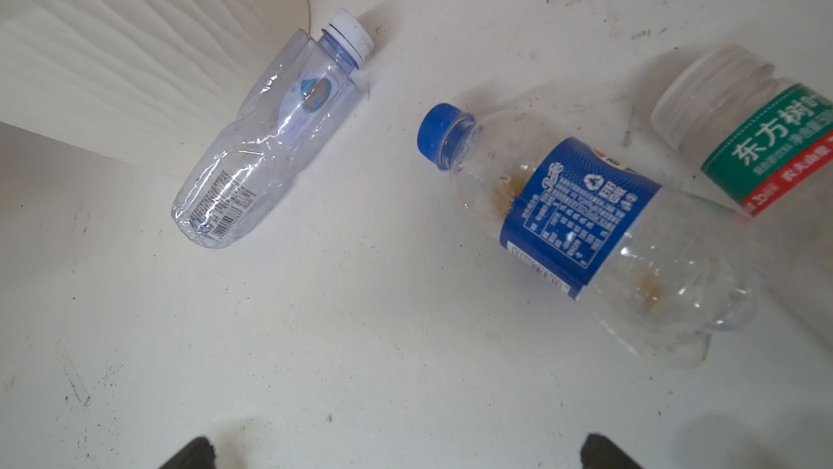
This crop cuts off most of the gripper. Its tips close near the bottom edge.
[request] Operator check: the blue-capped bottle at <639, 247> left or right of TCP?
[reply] right
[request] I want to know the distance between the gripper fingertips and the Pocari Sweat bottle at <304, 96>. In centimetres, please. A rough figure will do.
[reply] around 22 cm
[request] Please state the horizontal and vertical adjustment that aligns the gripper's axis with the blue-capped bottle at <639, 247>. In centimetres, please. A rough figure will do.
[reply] right: 9 cm, then up: 3 cm
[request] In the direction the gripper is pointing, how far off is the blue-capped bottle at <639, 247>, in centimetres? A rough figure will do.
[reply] around 6 cm
